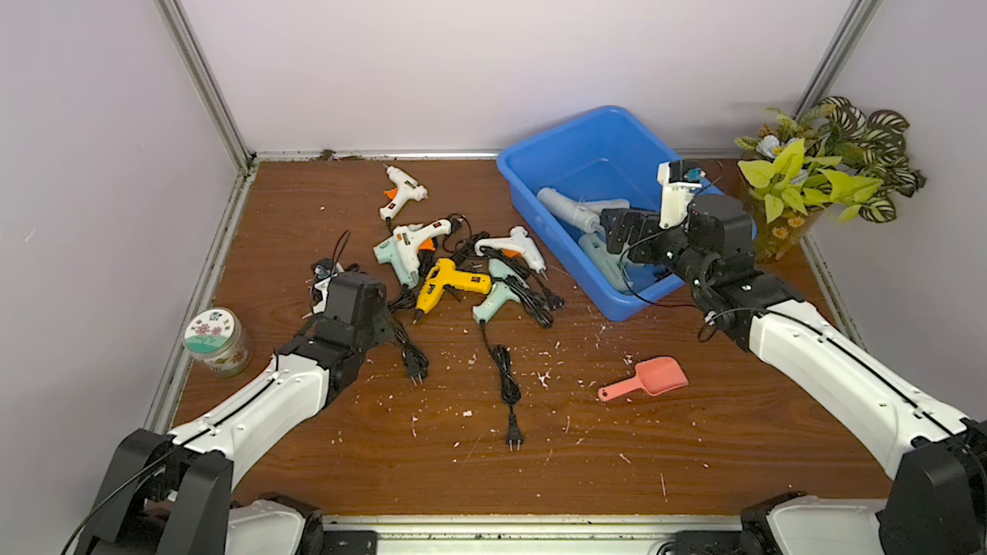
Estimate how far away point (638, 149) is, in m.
1.12
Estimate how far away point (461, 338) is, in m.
0.97
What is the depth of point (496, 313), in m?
0.99
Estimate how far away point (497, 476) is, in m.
0.82
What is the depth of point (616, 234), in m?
0.76
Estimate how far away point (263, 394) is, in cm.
54.8
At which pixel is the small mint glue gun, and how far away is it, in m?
(502, 292), 0.993 m
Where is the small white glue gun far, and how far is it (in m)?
(406, 188), 1.174 m
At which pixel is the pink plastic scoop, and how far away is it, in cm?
(663, 373), 91.2 cm
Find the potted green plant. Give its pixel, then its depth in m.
(789, 168), 0.872 m
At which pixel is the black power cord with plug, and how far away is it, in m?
(511, 390), 0.897 m
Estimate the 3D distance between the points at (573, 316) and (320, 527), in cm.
51.7
